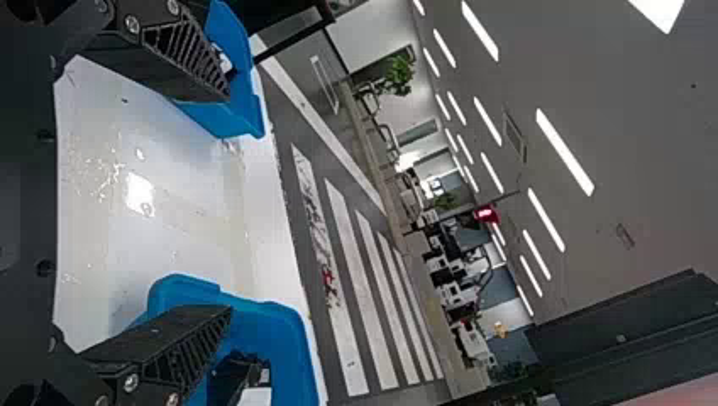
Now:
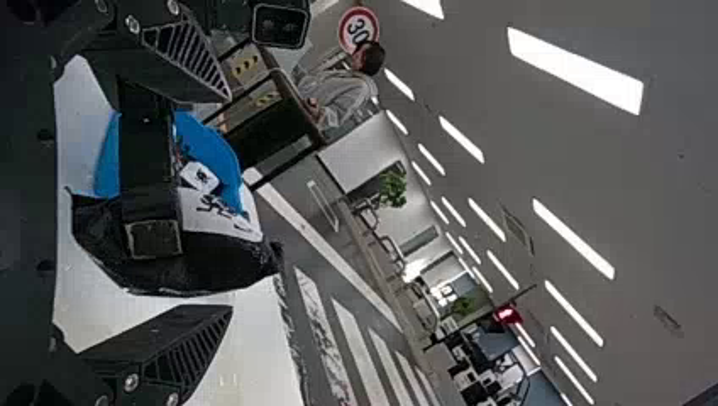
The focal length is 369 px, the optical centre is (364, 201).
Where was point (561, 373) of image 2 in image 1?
[522, 269]
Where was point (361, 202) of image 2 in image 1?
[364, 85]
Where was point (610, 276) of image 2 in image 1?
[588, 192]
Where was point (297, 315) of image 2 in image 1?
[290, 189]
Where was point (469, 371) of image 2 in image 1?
[441, 258]
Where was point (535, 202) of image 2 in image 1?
[539, 112]
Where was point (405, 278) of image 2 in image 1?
[397, 168]
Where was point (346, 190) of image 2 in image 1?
[350, 70]
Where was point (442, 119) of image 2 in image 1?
[464, 4]
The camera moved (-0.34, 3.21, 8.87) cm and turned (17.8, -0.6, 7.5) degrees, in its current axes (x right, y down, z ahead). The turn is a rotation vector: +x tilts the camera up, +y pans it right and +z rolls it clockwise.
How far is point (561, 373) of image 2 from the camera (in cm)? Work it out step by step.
Match in image 1: (522, 269)
Lens distortion: small
Without the rotation = (522, 269) rotated by (-17.8, 0.6, -7.5) degrees = (560, 374)
Shift in x = 560 - 561 = -1 px, too small to triangulate
Depth ≈ 783.3 cm
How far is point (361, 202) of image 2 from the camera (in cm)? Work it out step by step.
Match in image 1: (364, 85)
Lens distortion: small
Without the rotation = (364, 85) rotated by (-17.8, 0.6, -7.5) degrees = (361, 204)
Shift in y = 204 - 202 = 2 px, too small to triangulate
Depth ≈ 806.1 cm
